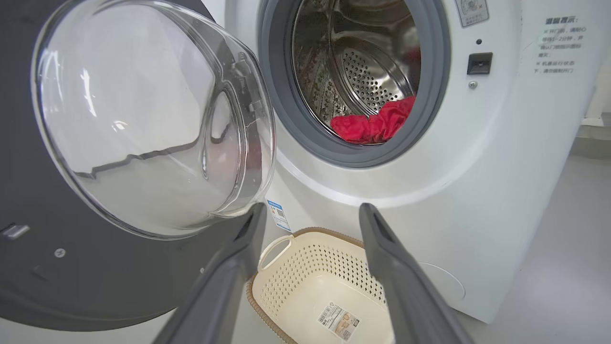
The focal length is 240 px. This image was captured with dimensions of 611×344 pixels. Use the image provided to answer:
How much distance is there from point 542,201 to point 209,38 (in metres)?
0.45

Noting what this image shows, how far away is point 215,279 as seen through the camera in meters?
0.07

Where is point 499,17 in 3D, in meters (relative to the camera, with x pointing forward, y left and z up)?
(0.225, -0.198, 0.179)

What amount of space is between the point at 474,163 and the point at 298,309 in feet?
1.62

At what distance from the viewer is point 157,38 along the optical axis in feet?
0.78

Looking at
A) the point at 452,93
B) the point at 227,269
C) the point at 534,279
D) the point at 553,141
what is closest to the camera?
the point at 227,269

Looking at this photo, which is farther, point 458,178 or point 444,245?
point 444,245

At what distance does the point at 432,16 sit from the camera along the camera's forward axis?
0.26 meters

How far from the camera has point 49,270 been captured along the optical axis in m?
0.18

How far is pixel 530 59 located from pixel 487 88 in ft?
0.16

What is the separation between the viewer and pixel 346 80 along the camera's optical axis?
76.6cm

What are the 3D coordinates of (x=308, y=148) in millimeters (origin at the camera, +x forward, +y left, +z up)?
(527, -6, 100)

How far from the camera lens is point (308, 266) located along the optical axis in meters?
0.64

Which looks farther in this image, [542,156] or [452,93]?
[452,93]

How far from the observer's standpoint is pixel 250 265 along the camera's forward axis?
0.09 metres

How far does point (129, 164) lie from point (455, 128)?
0.39 m

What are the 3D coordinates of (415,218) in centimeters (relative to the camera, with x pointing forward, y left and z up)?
(41.0, -19.4, -4.5)

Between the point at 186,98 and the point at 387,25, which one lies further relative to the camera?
the point at 387,25

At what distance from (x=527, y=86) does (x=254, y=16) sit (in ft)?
1.39

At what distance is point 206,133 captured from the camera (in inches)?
11.36

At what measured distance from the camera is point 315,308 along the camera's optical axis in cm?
57.5

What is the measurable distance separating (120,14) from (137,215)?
195 mm

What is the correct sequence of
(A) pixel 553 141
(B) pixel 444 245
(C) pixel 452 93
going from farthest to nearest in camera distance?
(B) pixel 444 245, (C) pixel 452 93, (A) pixel 553 141
